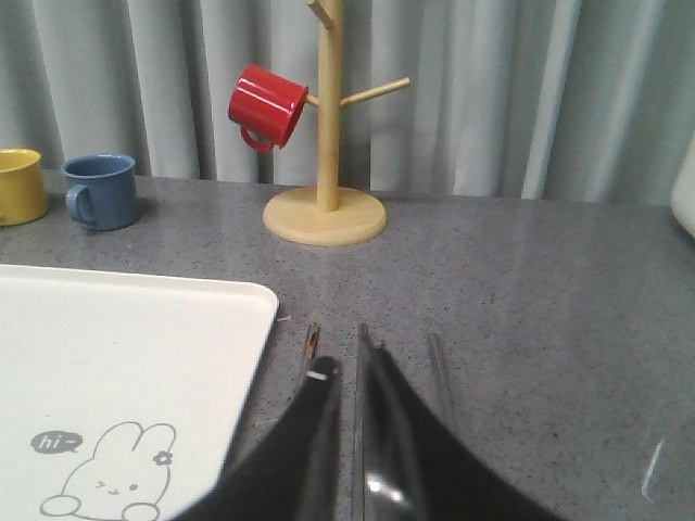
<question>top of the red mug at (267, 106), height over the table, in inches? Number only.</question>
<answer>6.3</answer>
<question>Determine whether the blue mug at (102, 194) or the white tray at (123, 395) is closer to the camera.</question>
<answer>white tray</answer>
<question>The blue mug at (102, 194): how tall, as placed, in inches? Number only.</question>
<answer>2.5</answer>
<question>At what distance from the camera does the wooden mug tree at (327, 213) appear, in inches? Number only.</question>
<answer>24.7</answer>
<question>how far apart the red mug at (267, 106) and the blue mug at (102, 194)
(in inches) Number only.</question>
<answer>7.8</answer>
